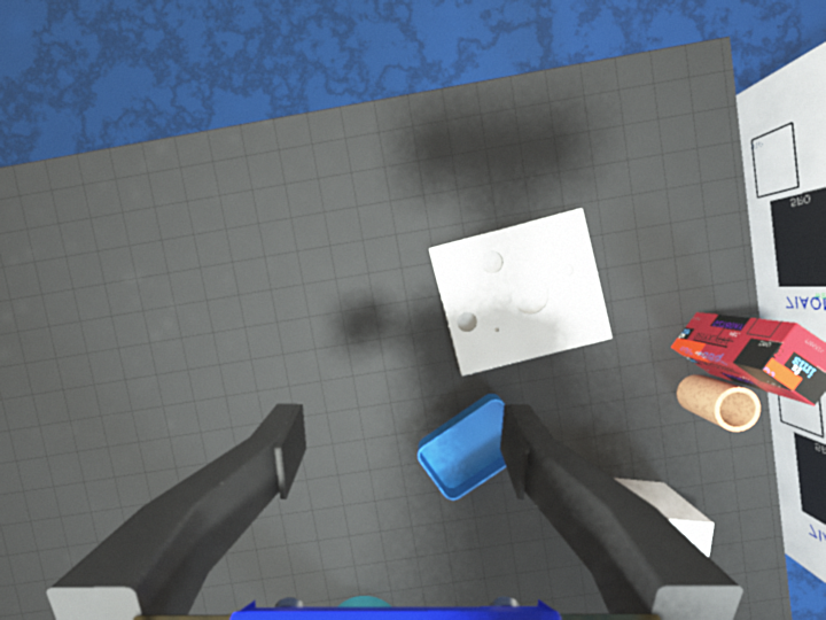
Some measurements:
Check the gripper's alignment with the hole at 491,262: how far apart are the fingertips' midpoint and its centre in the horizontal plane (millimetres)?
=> About 109 mm
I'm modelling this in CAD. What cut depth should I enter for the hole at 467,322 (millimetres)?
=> About 7 mm
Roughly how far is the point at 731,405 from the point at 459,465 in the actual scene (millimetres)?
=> About 288 mm
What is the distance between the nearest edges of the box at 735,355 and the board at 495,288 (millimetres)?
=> About 68 mm
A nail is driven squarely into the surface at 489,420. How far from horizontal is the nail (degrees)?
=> About 90 degrees
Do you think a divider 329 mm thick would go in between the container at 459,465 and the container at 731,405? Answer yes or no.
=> No
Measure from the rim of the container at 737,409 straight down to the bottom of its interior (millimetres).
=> About 53 mm
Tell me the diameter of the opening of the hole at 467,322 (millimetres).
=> About 22 mm
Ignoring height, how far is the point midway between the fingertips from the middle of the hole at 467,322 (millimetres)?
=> About 57 mm
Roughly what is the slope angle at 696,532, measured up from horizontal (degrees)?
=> About 0 degrees
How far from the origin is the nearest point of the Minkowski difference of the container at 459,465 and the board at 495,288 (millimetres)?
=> About 29 mm
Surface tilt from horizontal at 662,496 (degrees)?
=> About 90 degrees
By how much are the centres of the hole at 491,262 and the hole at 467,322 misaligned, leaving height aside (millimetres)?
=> About 69 mm
